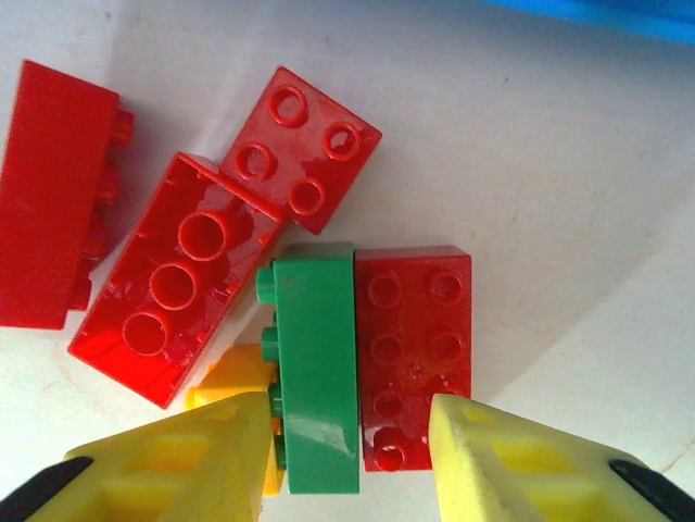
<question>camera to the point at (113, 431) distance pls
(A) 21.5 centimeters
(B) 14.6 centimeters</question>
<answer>B</answer>
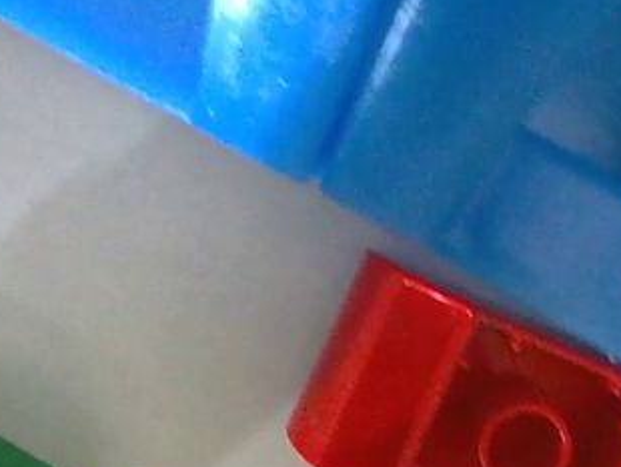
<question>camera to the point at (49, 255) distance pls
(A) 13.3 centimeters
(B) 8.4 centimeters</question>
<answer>A</answer>
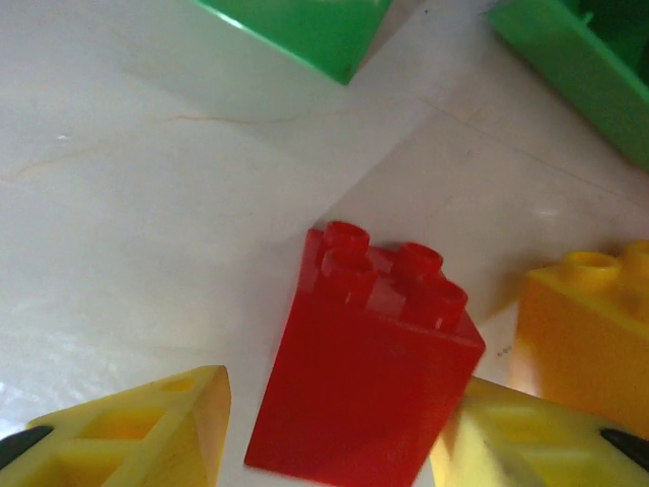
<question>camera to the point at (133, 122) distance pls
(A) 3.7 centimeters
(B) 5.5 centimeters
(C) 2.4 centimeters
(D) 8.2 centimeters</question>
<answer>D</answer>
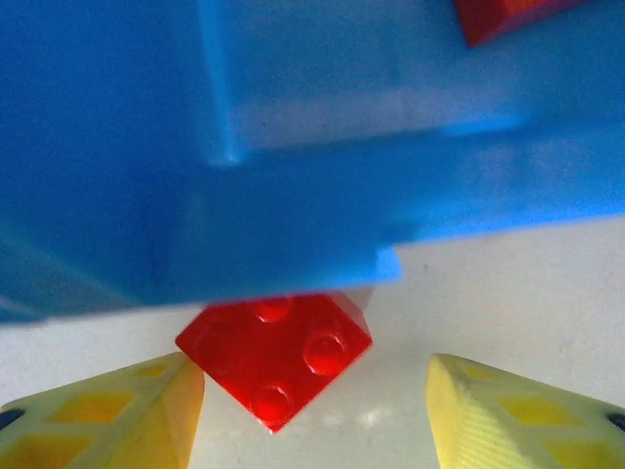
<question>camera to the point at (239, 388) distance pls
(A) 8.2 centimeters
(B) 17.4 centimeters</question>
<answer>A</answer>
